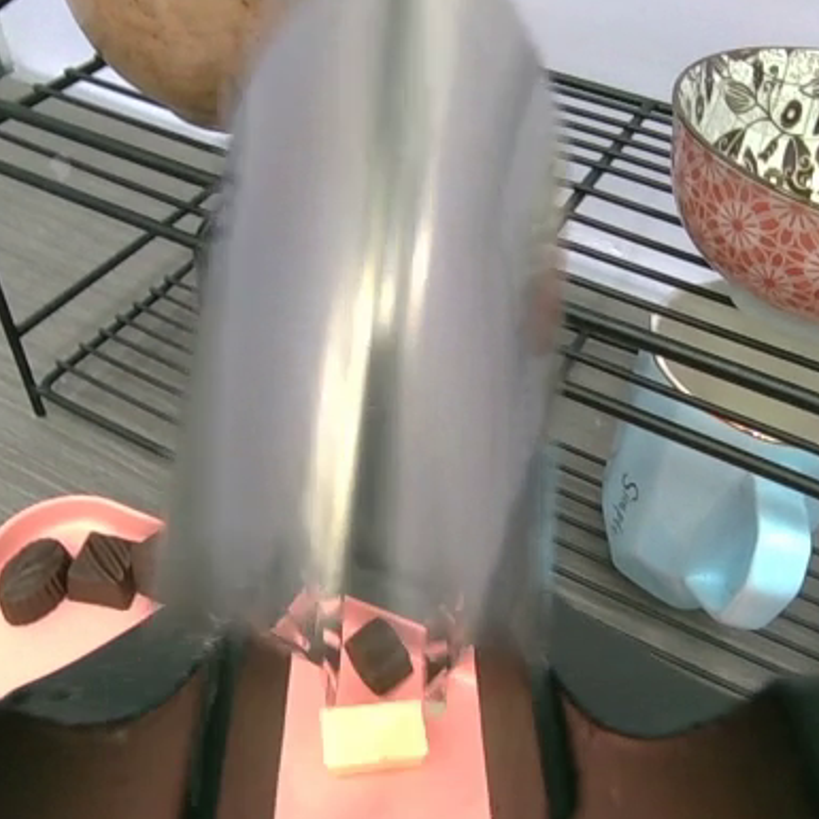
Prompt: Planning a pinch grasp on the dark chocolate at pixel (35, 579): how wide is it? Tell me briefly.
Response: About 3.3 cm across.

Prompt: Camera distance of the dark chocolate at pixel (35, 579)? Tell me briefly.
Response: Depth: 32.7 cm.

